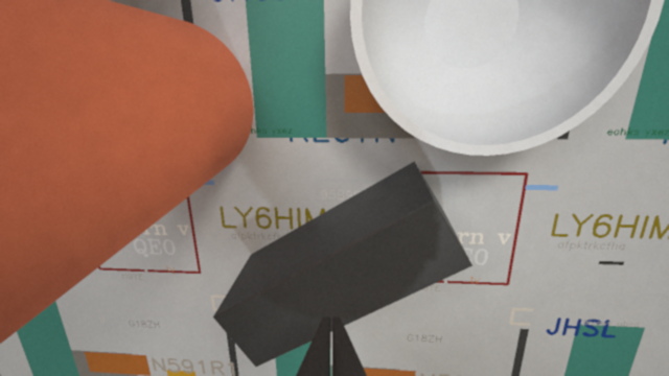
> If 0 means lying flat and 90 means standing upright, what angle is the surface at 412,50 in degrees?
30 degrees
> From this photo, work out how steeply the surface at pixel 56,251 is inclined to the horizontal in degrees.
89 degrees
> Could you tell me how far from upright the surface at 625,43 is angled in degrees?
4 degrees
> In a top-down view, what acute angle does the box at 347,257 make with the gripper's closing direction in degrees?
33 degrees
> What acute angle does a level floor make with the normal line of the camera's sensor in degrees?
70 degrees
